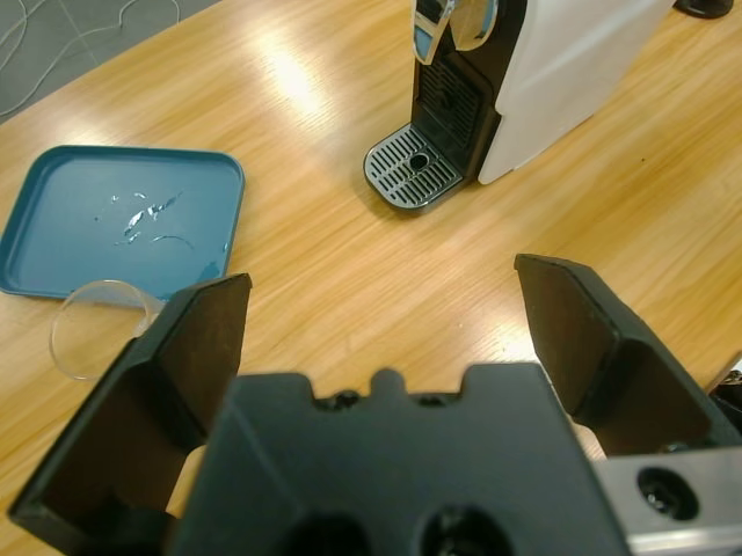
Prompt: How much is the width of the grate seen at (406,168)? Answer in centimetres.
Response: around 8.2 cm

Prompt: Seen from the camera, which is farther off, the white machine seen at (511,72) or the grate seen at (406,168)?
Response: the grate

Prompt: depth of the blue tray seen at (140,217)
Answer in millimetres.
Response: around 352 mm

